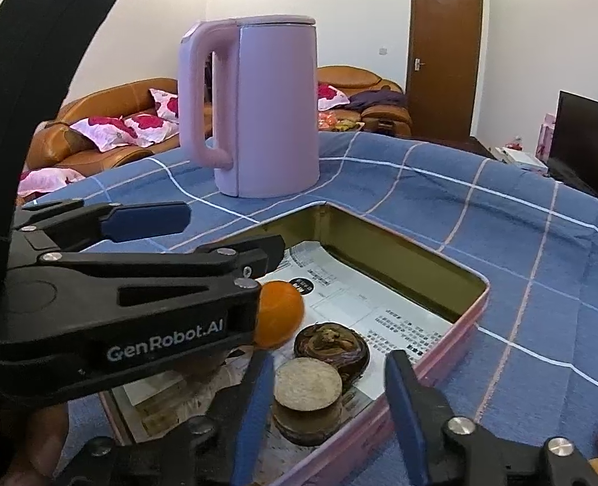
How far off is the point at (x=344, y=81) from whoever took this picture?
137.7 in

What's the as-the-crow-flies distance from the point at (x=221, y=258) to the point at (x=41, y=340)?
2.8 in

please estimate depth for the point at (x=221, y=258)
4.6 in

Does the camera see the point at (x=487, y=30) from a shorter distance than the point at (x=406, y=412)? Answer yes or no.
no

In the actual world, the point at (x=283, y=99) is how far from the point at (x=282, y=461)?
13.5 in

